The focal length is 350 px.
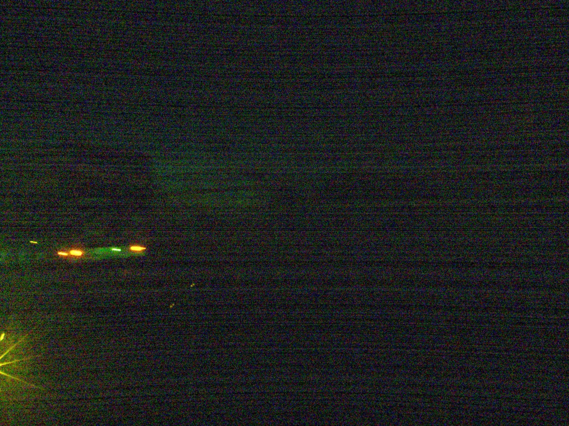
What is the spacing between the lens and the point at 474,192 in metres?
11.3

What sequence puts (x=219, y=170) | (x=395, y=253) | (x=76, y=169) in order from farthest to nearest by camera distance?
1. (x=219, y=170)
2. (x=395, y=253)
3. (x=76, y=169)

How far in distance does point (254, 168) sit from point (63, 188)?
7.94 m

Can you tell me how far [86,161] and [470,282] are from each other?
34.9 feet

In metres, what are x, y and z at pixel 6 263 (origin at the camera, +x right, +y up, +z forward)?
(-9.52, -1.69, 12.42)

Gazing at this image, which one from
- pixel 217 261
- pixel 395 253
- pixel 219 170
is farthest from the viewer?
pixel 219 170

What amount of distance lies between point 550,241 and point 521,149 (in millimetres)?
2909

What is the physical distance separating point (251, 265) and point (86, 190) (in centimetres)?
562

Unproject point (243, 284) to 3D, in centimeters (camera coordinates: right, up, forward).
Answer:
(-100, -169, 860)

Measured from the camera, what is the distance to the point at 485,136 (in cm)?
1091

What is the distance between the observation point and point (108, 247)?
10313mm

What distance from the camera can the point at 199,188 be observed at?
60.6 feet

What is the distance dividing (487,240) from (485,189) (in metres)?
1.86

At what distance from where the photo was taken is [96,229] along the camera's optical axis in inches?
377

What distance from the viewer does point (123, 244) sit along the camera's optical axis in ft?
39.7

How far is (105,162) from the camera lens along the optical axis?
9.83 m

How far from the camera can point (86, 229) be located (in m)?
9.73

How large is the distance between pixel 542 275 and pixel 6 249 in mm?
17034

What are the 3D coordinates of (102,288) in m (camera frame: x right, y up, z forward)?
(-4.26, -1.71, 8.39)

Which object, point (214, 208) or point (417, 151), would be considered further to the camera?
point (214, 208)

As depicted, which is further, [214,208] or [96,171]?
[214,208]

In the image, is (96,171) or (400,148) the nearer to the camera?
(96,171)

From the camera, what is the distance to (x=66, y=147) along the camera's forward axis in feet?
34.1
